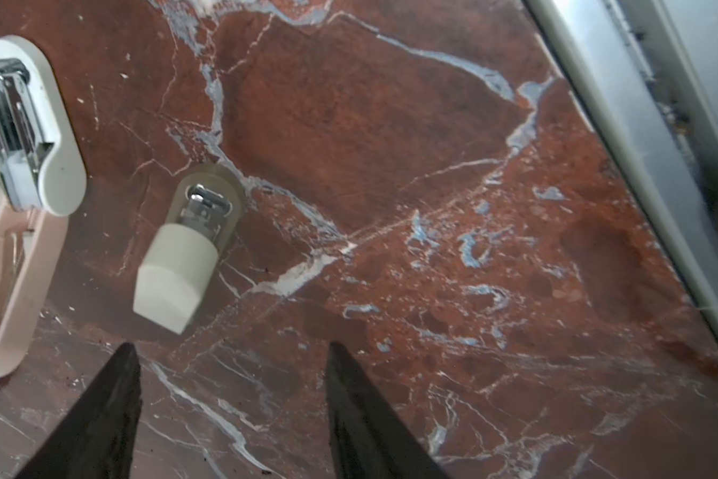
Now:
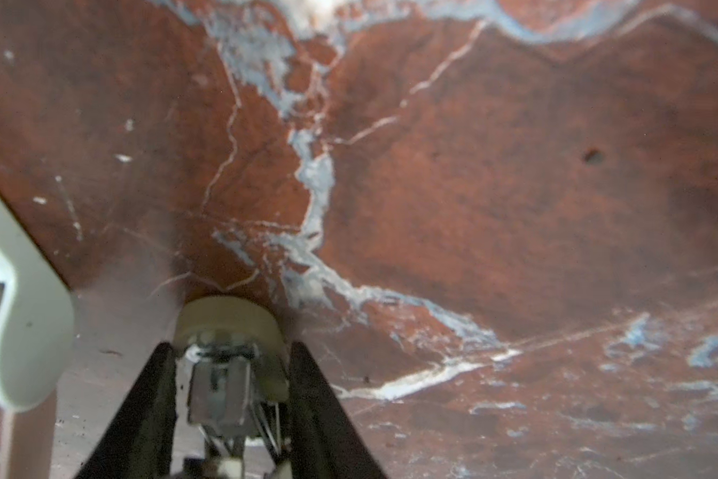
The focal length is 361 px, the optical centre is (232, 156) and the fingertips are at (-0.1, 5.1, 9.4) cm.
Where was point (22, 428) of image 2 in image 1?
[48, 226]
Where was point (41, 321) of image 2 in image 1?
[68, 174]
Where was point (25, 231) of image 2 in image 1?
[69, 121]
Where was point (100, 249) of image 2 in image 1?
[106, 138]
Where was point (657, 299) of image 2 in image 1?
[417, 197]
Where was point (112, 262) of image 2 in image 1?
[112, 148]
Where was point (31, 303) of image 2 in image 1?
[65, 157]
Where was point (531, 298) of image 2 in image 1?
[346, 192]
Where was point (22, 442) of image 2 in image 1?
[46, 234]
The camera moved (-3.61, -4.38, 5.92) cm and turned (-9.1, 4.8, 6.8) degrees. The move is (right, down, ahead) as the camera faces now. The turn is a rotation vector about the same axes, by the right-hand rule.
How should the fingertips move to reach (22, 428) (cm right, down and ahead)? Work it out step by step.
Same point in image 1: (48, 226)
Lens distortion: small
With the camera's turn undone = (48, 226) rotated by (9.1, -4.8, -6.8) degrees = (20, 193)
Parallax in y = 193 - 428 = -235 px
Pixels from centre = 193 - 156 = 37 px
Depth = (focal length * move down - pixels from centre * move ahead) / parallax = (361 * (-4.38) - 37 * 5.92) / (-235) = (-1581.18 - 219.04) / (-235) = -1800.22 / (-235) = 7.7 cm
Right of the camera ≈ -4.5 cm
Down from the camera ≈ 5.4 cm
From the fingertips = (right, down, depth) - fingertips = (-4.5, 5.4, 7.7) - (-0.1, 5.1, 9.4) = (-4.4, 0.3, -1.7) cm
Would the fingertips close on that exact spot? maybe
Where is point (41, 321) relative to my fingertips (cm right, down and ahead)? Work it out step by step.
Same point in image 1: (68, 174)
Lens distortion: small
With the camera's turn undone = (68, 174) rotated by (9.1, -4.8, -6.8) degrees = (30, 138)
Parallax in y = 138 - 321 = -183 px
Pixels from centre = 138 - 156 = -18 px
Depth = (focal length * move down - pixels from centre * move ahead) / parallax = (361 * (-4.38) - (-18) * 5.92) / (-183) = (-1581.18 - (-106.56)) / (-183) = -1474.62 / (-183) = 8.1 cm
Right of the camera ≈ -4.3 cm
Down from the camera ≈ 3.4 cm
From the fingertips = (right, down, depth) - fingertips = (-4.3, 3.4, 8.1) - (-0.1, 5.1, 9.4) = (-4.2, -1.7, -1.3) cm
Would the fingertips close on that exact spot? no
